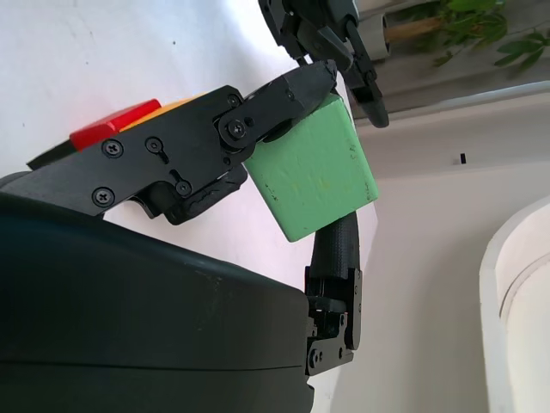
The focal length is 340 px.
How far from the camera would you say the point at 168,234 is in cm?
30.5

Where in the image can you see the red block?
(113, 126)

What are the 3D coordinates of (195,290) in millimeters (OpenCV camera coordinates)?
(-17, 16, 66)

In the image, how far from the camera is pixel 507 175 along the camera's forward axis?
976mm

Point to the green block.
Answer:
[314,168]

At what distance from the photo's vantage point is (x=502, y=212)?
87.9cm

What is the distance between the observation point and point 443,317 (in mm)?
706

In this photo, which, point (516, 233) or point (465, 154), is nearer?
point (516, 233)

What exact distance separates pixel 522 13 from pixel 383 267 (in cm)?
127.0

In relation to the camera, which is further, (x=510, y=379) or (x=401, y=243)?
(x=401, y=243)

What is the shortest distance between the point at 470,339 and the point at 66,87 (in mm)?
757

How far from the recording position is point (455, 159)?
109.9cm

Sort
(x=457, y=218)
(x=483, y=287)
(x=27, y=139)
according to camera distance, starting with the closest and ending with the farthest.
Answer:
(x=27, y=139) < (x=483, y=287) < (x=457, y=218)

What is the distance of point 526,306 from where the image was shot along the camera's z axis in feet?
2.447

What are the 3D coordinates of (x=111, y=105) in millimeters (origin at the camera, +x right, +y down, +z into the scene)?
(-133, -80, 263)

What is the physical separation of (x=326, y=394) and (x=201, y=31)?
22.41 inches

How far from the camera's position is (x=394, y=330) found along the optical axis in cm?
71.2

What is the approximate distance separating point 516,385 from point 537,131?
2.788 feet

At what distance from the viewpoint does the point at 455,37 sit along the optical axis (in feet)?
4.771
